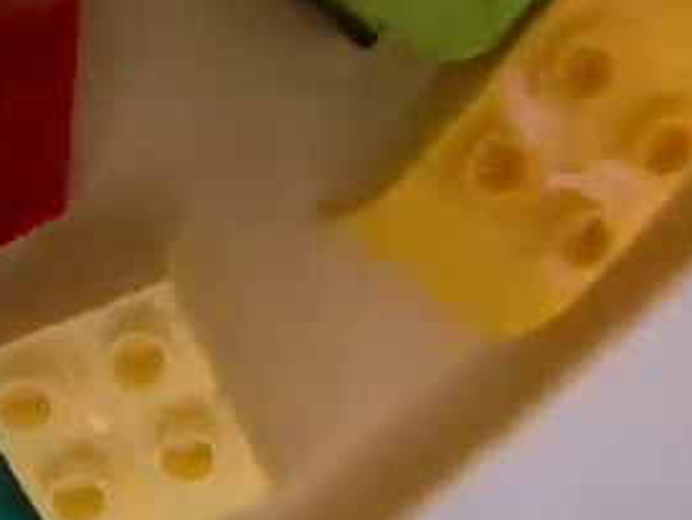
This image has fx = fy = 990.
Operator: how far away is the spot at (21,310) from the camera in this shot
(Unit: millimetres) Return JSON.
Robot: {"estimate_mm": 148}
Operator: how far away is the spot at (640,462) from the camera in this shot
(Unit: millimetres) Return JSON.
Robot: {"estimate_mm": 187}
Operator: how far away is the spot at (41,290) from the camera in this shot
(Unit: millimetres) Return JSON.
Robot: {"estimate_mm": 153}
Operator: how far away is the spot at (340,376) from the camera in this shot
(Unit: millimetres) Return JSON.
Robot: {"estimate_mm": 168}
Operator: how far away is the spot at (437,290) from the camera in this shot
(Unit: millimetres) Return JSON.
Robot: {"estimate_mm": 145}
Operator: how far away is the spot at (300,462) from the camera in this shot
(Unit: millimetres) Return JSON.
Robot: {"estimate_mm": 173}
